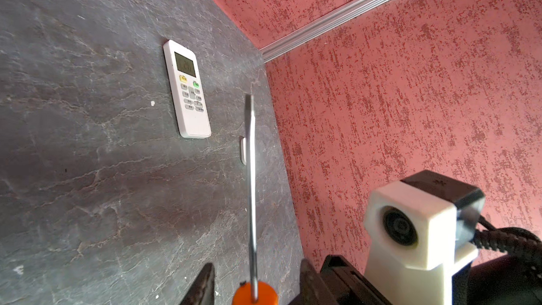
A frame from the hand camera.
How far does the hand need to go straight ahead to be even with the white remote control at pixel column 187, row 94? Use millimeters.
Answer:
approx. 241 mm
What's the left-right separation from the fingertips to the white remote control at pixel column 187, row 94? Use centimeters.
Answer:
left by 9.5 cm
